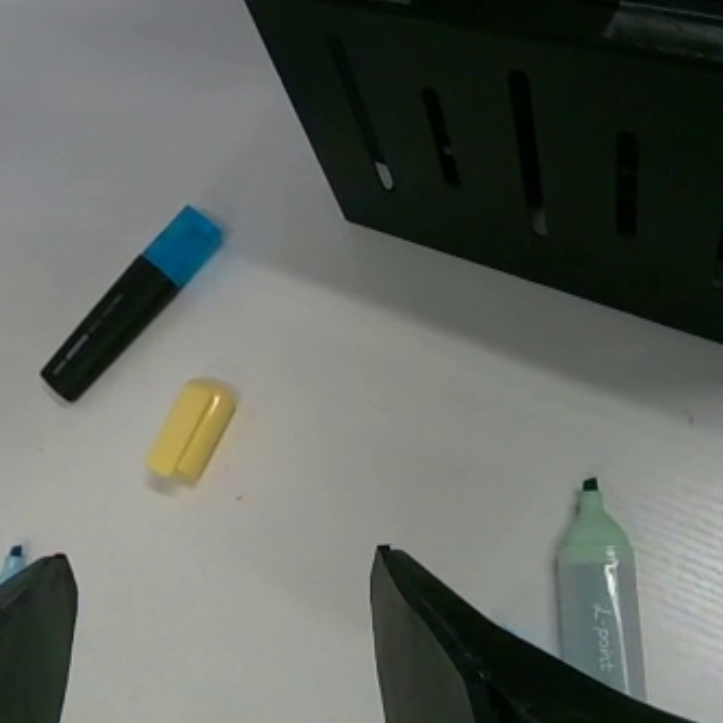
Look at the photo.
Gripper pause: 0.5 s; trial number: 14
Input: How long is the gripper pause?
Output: 0.5 s
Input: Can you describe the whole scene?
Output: A pale surface holds a few markers and a loose yellow cap, seen from above. A black object with long slots stands at the upper right, and dark gripper fingers reach in from the bottom edge.
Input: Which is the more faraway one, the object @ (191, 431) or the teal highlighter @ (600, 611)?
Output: the object @ (191, 431)
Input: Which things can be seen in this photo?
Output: A black marker with a blue cap, a yellow cap, an uncapped pale green marker, a light blue tip partly in view, a black slotted object and dark gripper fingers.
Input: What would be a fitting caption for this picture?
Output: Markers and a loose cap scattered on a white surface beneath a robot gripper.
